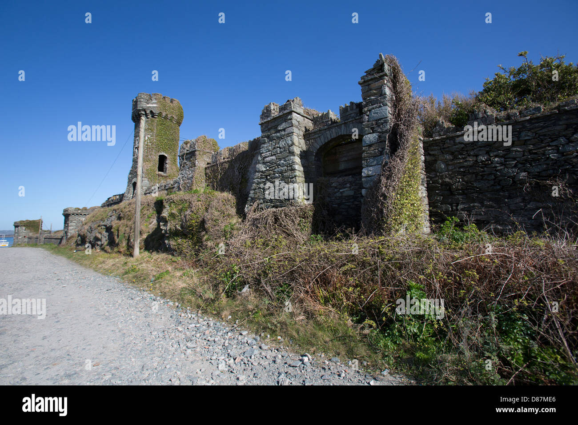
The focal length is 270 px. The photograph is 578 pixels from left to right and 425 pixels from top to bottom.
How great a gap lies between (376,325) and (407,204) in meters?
3.23

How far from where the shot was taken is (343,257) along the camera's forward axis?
4.82 m

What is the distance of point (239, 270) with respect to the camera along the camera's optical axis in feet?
19.9

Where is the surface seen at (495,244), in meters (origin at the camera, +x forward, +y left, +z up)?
(4.04, -3.05, -0.48)

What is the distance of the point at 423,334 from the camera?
11.6 ft

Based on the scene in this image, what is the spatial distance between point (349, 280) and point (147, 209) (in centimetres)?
1453

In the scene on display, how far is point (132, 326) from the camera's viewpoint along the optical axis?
4953 mm

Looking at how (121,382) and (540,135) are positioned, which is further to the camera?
(540,135)

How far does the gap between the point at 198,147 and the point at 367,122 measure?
401 inches

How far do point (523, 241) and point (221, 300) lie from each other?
5.31 metres

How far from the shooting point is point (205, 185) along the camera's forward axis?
44.1 feet

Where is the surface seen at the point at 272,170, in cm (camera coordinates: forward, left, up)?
(916, 54, 139)

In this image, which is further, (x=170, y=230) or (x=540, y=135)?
(x=170, y=230)

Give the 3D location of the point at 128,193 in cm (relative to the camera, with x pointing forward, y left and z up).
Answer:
(2355, 1383, 166)

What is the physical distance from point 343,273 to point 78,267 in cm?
1380

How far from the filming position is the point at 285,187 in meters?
8.59

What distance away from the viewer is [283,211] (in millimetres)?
8141

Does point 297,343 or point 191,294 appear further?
point 191,294

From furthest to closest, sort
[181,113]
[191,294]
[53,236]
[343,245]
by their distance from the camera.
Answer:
[53,236], [181,113], [191,294], [343,245]

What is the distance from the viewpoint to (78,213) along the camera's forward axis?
2842 centimetres

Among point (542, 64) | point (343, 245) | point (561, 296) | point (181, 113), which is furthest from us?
point (181, 113)

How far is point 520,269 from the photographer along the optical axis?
3426mm

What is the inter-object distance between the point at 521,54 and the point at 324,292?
428 inches
